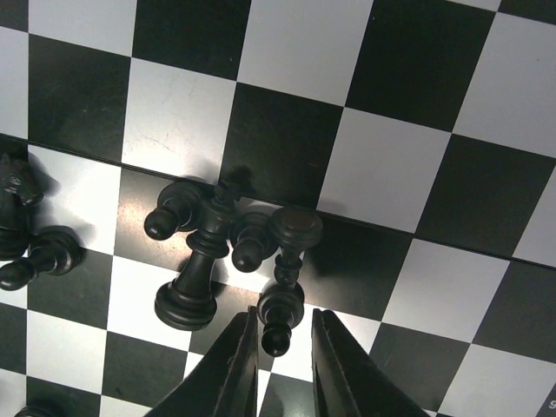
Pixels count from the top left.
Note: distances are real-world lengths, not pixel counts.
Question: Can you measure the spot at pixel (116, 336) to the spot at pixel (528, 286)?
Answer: 5.6 in

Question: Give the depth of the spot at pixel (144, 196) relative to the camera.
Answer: 4.3 in

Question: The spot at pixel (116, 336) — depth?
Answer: 5.0 in

